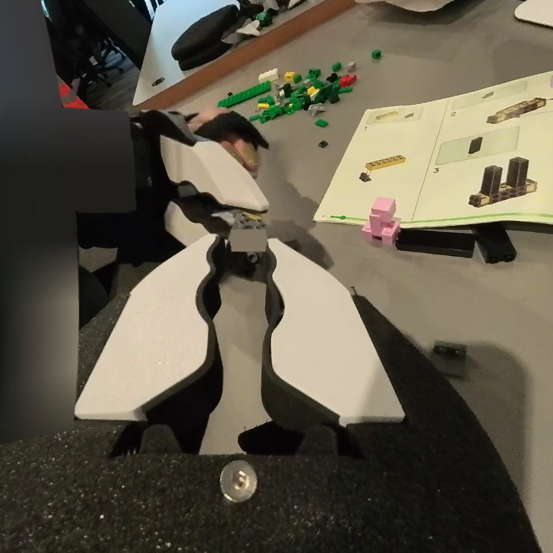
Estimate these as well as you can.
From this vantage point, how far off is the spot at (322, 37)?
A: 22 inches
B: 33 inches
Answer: A
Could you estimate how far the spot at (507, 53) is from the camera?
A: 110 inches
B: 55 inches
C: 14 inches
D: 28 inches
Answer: C
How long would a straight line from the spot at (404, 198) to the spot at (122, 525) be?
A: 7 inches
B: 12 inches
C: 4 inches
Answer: B
